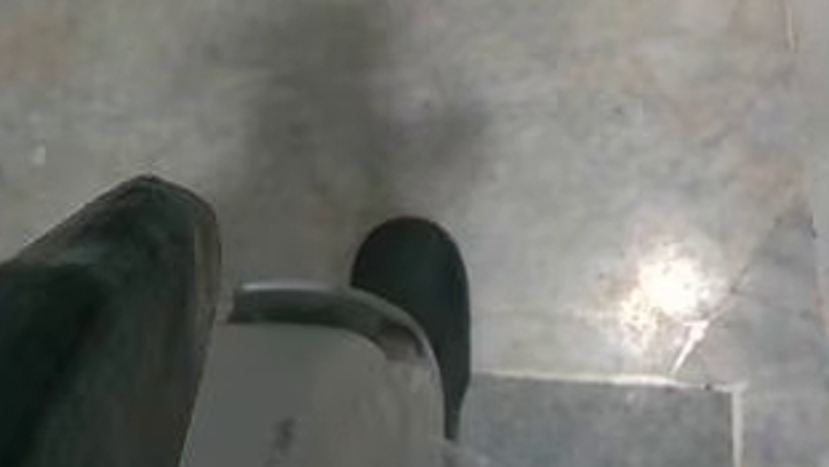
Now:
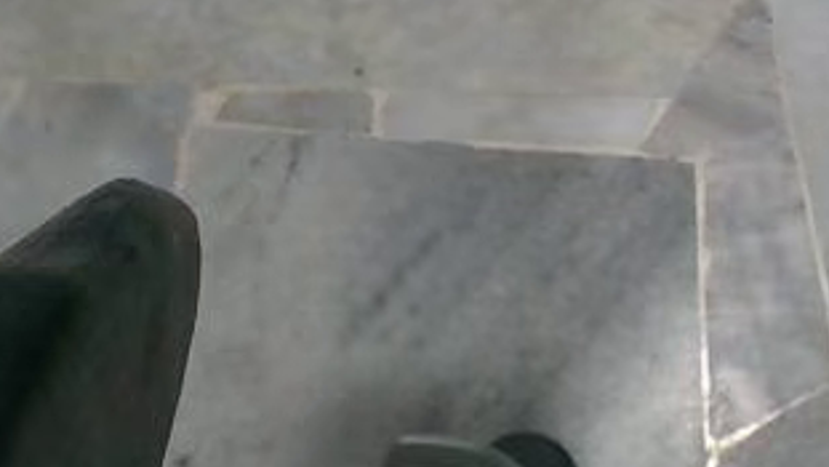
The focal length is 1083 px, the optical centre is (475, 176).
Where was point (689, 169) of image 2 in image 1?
[725, 399]
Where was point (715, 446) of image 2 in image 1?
out of view
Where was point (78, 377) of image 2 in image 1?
on the gripper
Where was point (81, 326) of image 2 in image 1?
on the gripper
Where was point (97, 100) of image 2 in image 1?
hidden
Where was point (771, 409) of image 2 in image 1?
out of view
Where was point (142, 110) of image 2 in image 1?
hidden
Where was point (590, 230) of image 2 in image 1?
out of view
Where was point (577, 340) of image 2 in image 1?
out of view
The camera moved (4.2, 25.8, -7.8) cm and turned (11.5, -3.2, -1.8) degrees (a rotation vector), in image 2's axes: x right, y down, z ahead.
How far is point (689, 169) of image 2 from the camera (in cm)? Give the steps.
Same point in image 1: (725, 399)
Lens distortion: small
With the camera's turn undone = (725, 399) rotated by (-11.5, 3.2, 1.8) degrees = (797, 654)
Parallax in y = 654 - 169 = 485 px
Pixels from centre = 654 - 176 = 478 px
Depth = (focal length × move down - pixels from centre × move ahead) / parallax = (1083 × 25.8 - 478 × (-7.8)) / 485 = (27941.4 - (-3728.4)) / 485 = 31669.8 / 485 = 65.3 cm
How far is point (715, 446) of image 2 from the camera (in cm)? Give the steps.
Same point in image 1: out of view, so can't triangulate
Estimated depth ≈ 61.1 cm
